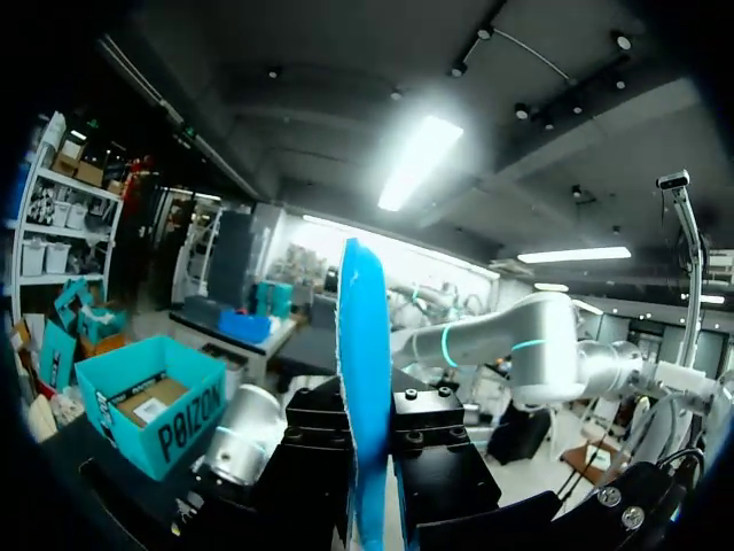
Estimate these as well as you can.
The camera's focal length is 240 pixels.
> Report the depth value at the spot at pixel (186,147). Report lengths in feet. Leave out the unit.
9.5
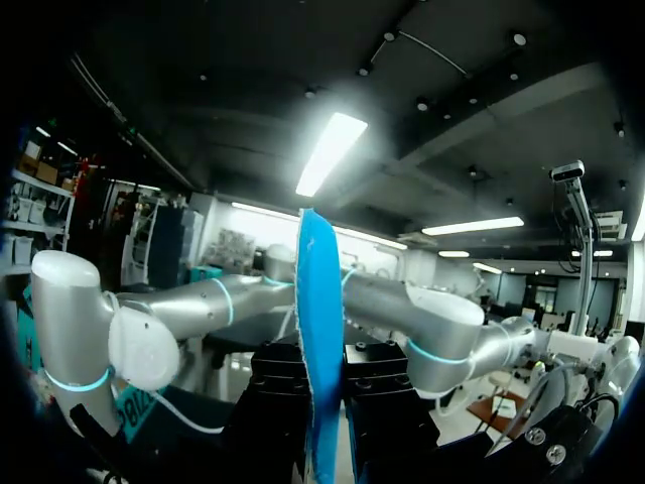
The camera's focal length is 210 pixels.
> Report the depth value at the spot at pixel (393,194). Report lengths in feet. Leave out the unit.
12.6
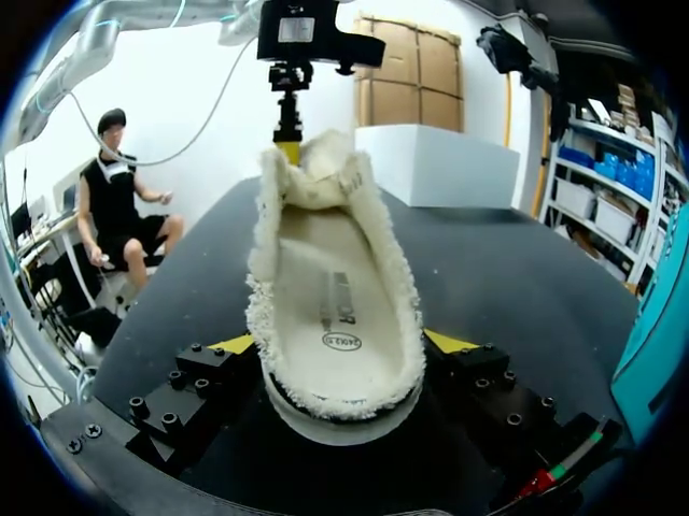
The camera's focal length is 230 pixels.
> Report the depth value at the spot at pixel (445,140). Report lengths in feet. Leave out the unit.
1.1
